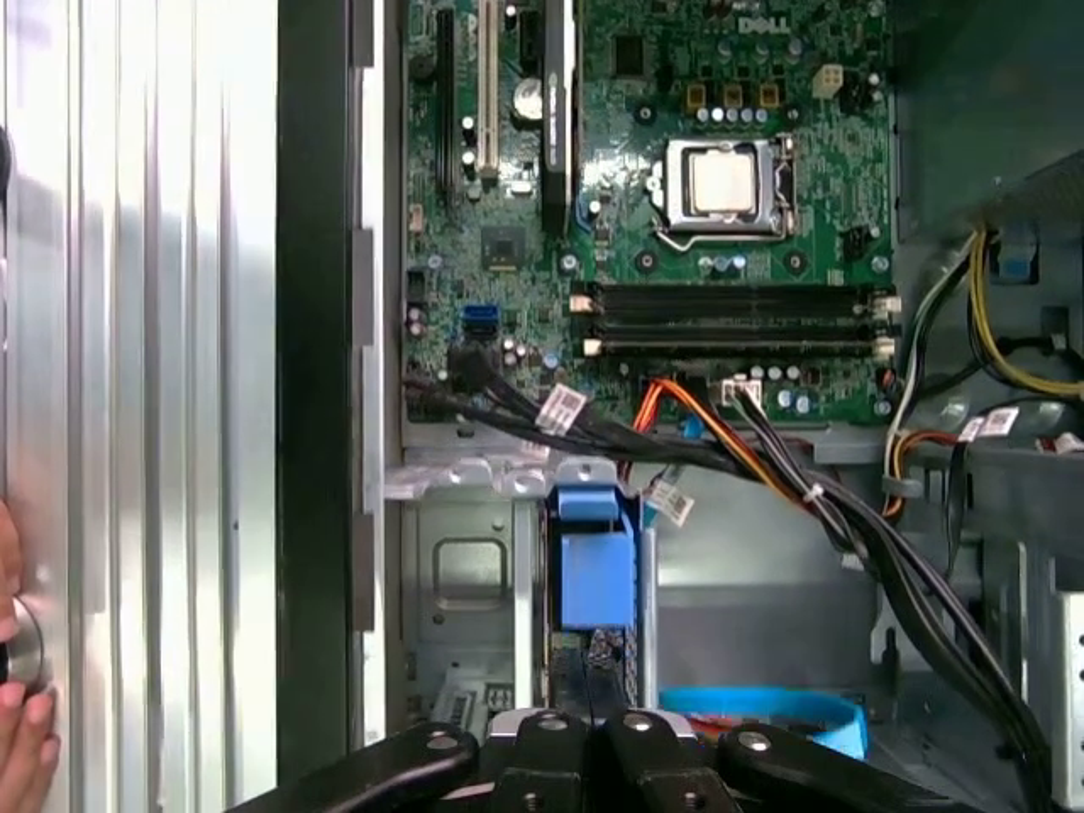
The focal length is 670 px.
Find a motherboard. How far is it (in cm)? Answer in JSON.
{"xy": [649, 193], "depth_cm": 33.3}
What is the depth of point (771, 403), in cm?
33.3
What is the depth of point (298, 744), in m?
0.171
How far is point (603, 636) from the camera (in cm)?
19.5
